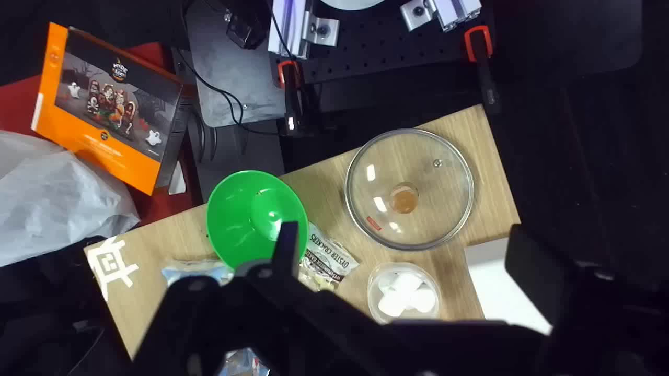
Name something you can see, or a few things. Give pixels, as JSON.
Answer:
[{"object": "small clear bowl", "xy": [376, 294]}]

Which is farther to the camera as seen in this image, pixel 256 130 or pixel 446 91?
pixel 256 130

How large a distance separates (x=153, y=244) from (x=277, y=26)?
43.3 centimetres

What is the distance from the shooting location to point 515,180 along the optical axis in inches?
49.87

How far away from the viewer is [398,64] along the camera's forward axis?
0.52 m

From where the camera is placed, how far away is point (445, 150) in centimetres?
50.5

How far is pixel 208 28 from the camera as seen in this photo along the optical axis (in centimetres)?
58.7

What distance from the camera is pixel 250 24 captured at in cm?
55.4

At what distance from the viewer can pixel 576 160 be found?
1.21 meters

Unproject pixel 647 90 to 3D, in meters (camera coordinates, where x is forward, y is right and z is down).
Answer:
(1.129, 0.921, -0.292)

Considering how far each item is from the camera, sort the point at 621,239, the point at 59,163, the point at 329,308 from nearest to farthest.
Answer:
the point at 329,308, the point at 59,163, the point at 621,239

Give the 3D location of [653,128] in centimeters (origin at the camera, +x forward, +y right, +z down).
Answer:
(114.3, 94.8, -18.4)

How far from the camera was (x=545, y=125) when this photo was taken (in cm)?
121.4

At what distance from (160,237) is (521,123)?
43.37 inches

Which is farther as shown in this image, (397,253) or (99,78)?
(99,78)

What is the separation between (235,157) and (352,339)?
0.94m

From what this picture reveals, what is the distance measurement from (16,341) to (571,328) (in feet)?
5.41

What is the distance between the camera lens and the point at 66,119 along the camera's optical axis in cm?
85.8
